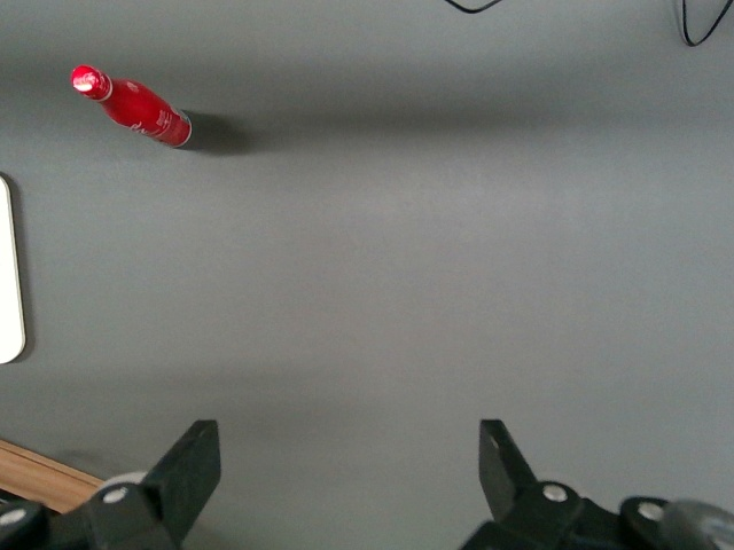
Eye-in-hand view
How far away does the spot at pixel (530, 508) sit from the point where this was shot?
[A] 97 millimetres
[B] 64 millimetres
[A] 97 millimetres

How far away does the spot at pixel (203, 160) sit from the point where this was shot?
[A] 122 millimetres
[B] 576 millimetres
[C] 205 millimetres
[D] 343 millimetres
[B] 576 millimetres

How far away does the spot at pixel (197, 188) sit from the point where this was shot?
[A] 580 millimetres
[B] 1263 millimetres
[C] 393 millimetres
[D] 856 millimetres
[A] 580 millimetres

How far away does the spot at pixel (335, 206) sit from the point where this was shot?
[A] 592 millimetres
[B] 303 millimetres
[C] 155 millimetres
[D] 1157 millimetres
[A] 592 millimetres

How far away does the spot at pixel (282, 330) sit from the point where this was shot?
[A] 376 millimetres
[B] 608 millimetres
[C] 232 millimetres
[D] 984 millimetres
[B] 608 millimetres

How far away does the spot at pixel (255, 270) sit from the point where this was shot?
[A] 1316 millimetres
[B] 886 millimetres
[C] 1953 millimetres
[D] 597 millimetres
[D] 597 millimetres

